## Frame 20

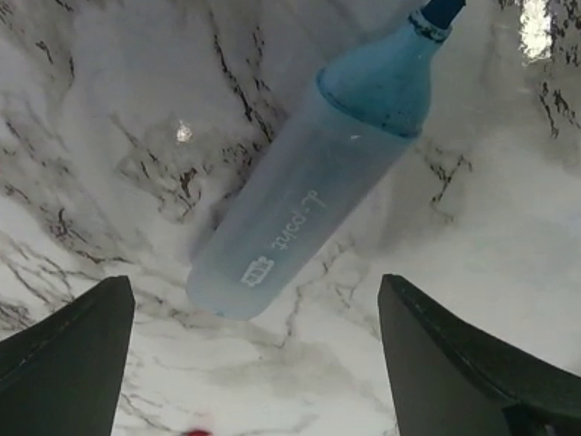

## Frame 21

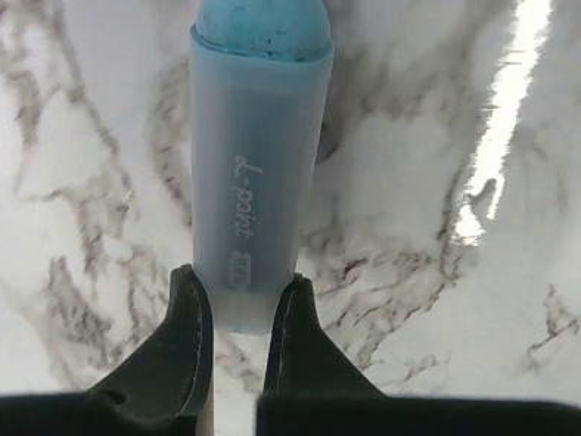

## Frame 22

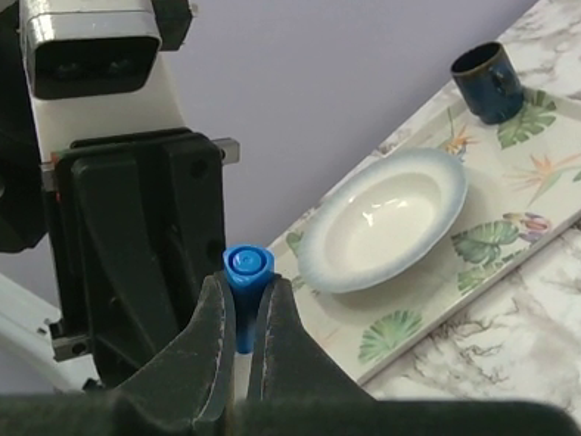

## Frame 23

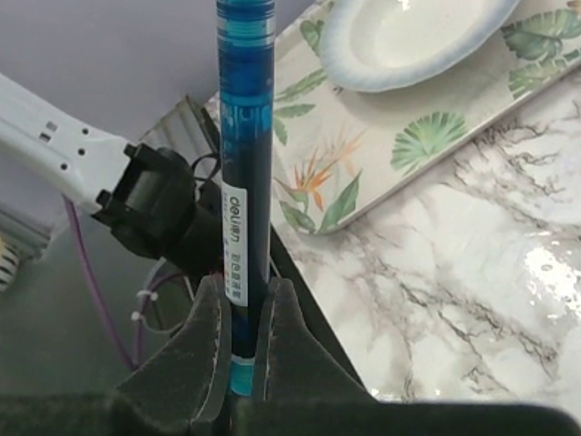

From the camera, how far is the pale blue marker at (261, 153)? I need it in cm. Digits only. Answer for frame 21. 10.4
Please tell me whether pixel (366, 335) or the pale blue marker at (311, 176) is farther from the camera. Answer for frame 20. pixel (366, 335)
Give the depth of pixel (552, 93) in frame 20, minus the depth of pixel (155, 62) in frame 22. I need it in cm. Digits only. -10.4
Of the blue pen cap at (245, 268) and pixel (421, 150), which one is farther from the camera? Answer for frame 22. pixel (421, 150)
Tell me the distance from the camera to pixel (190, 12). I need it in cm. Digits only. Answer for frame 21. 12.3
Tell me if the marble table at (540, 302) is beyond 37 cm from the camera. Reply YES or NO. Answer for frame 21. NO
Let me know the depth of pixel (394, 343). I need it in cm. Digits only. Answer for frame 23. 43.1
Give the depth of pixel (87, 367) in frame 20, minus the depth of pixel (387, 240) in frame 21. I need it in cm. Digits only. -4.1
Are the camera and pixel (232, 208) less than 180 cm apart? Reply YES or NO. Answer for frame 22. YES
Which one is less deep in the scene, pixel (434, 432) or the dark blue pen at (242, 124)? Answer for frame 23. pixel (434, 432)
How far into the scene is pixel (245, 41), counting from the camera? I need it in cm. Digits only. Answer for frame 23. 9.4
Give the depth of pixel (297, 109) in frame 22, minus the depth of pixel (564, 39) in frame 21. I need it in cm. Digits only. 71.6
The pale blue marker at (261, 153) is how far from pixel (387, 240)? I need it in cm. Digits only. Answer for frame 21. 6.0
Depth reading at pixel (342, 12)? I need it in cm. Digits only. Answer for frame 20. 10.3
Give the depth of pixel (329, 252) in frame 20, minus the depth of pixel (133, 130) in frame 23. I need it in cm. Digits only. -64.6
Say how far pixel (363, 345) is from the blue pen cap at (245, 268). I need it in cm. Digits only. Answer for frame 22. 45.4
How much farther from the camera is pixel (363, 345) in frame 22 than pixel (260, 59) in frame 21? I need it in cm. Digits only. 46.9
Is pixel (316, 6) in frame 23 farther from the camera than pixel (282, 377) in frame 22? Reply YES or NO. YES
